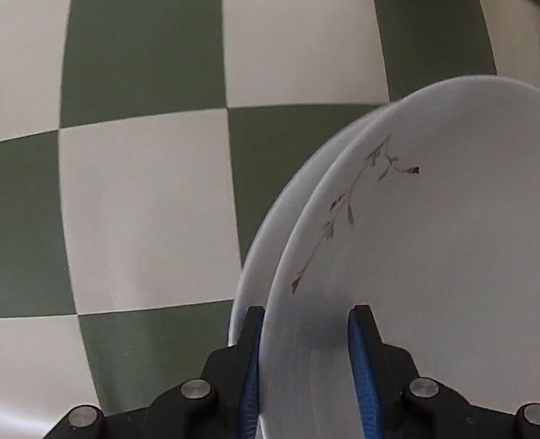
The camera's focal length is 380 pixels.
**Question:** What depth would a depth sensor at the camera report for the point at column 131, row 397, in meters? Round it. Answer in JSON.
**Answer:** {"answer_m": 0.16}

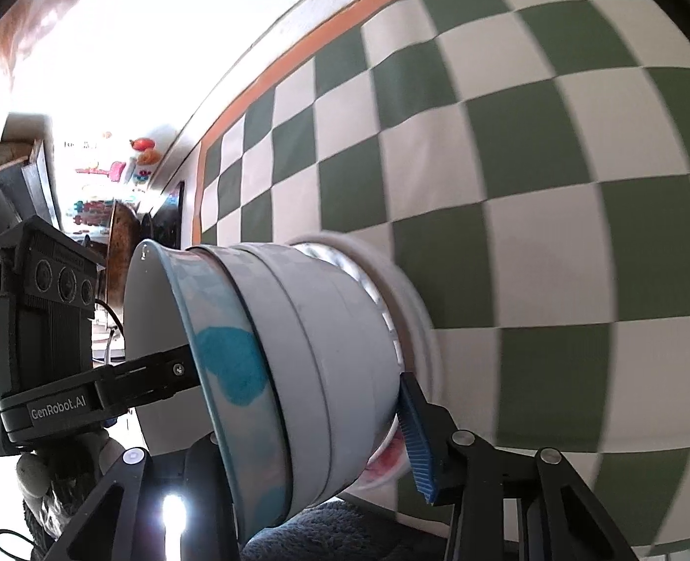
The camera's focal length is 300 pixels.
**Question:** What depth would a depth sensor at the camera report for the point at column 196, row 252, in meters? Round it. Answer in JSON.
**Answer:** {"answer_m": 0.09}

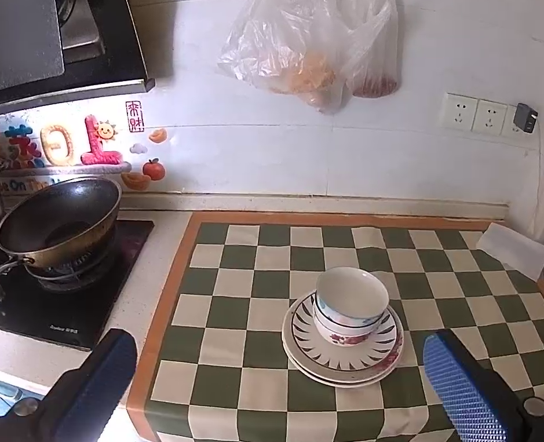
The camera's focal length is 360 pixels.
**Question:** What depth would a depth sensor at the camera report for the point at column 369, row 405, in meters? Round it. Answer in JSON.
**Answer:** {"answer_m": 0.48}

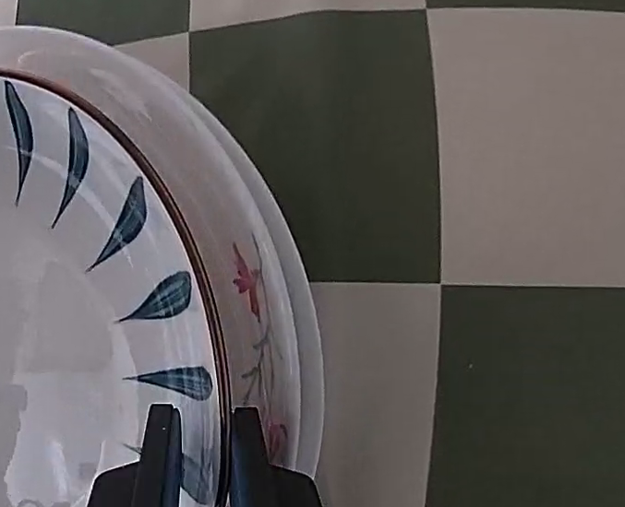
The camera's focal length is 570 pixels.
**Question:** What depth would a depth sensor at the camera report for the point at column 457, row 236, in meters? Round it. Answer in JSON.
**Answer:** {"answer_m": 0.15}

